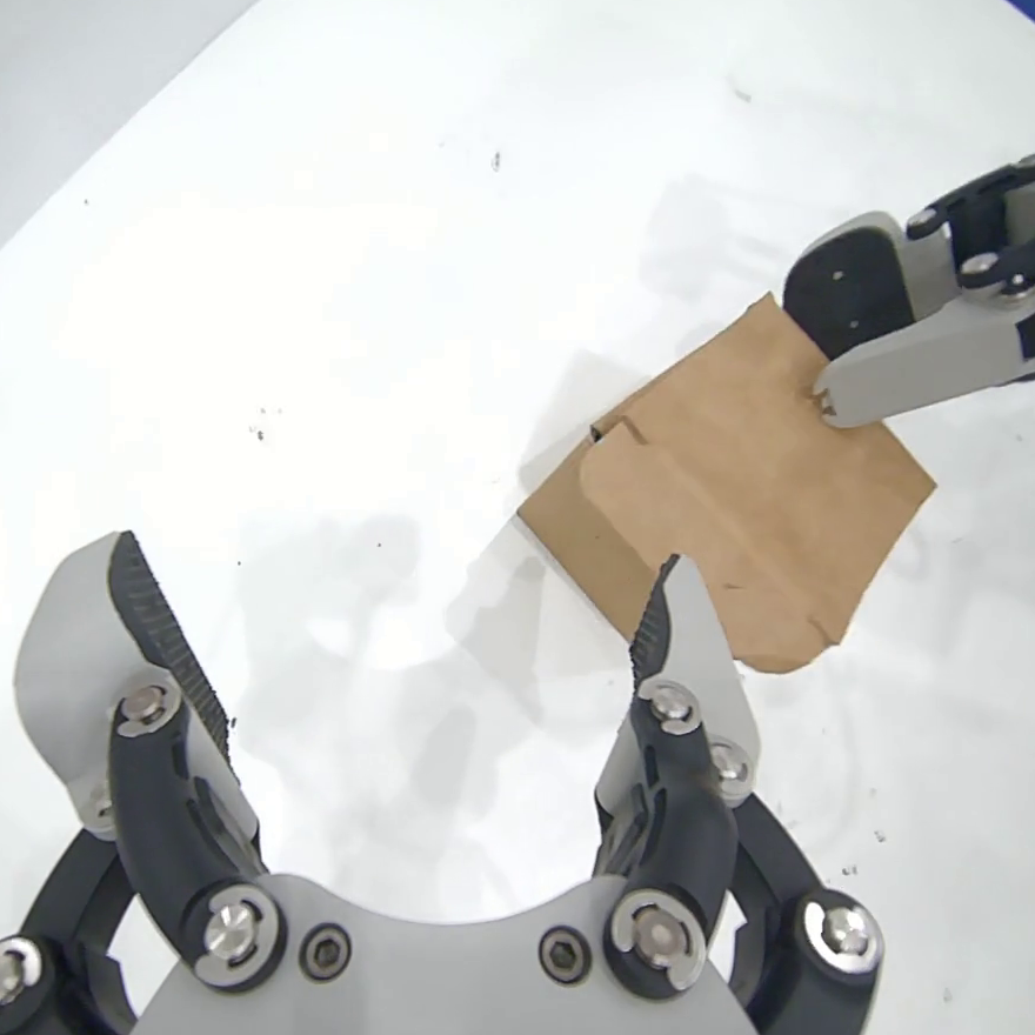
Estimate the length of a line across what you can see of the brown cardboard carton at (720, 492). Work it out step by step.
Real span ≈ 9.0 cm
Edge pixels: (635, 394), (843, 633)
Apparent span = √((843 − 635)² + (633 − 394)²) = 317 px
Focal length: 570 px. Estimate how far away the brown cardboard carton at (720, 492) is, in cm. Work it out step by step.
Depth = focal length × real span ÷ apparent span = 570 × 9.0 ÷ 317 = 16.2 cm
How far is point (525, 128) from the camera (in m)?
0.273
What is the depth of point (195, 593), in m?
0.207
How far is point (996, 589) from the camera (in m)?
0.258
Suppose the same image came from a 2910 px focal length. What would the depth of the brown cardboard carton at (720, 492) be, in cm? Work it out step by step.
Depth = focal length × real span ÷ apparent span = 2910 × 9.0 ÷ 317 = 82.6 cm
